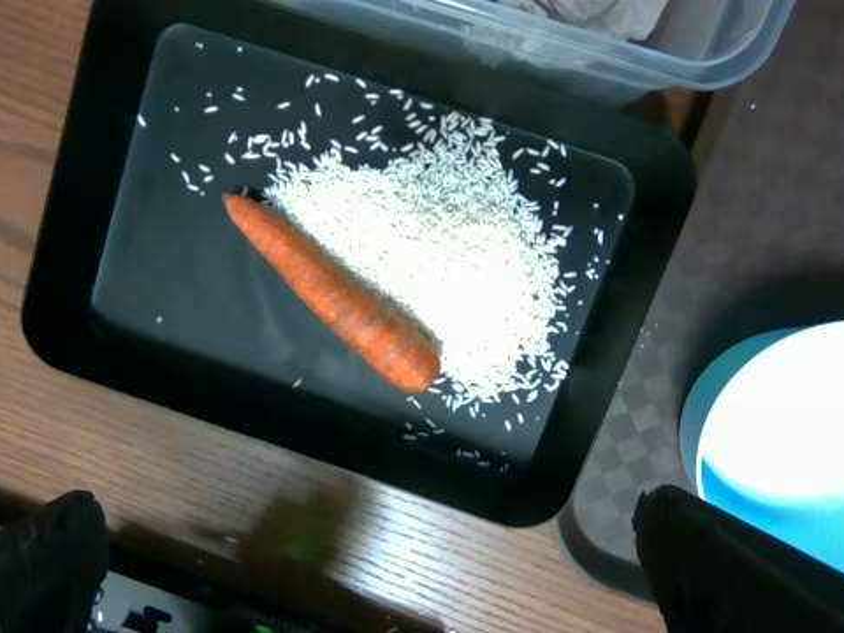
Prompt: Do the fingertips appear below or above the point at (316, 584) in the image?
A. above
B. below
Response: A.

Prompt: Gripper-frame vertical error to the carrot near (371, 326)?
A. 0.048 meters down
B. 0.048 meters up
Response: A.

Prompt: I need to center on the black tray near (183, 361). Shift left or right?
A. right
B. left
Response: B.

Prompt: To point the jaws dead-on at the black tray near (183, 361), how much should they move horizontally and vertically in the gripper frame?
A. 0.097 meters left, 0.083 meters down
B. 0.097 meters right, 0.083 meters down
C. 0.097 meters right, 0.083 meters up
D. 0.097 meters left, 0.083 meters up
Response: A.

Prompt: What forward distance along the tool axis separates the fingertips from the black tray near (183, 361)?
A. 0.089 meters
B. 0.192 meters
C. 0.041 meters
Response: B.

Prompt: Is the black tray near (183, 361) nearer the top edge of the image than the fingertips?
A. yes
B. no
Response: A.

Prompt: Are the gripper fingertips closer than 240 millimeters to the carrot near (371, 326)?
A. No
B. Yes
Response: B.

